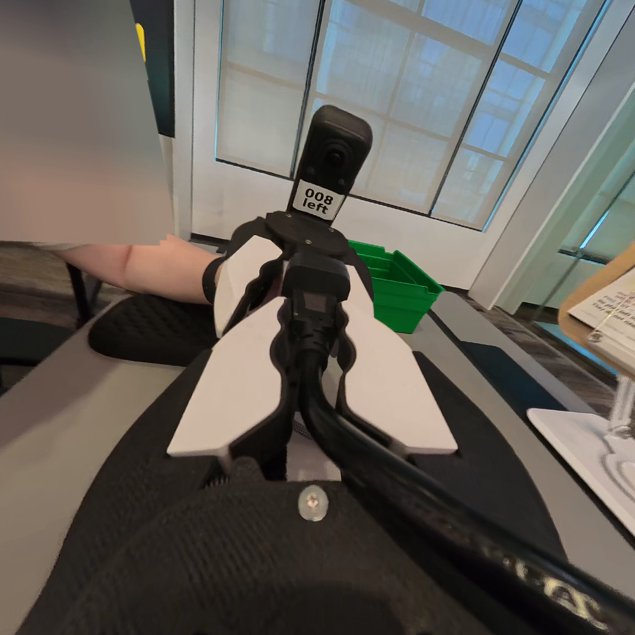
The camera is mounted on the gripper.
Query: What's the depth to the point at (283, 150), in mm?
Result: 2486
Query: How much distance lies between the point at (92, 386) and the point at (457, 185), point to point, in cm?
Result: 341.3
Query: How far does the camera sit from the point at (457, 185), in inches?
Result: 111.2
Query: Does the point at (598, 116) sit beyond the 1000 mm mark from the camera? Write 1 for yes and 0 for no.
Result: 1
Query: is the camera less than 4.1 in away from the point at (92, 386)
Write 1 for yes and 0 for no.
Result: 0
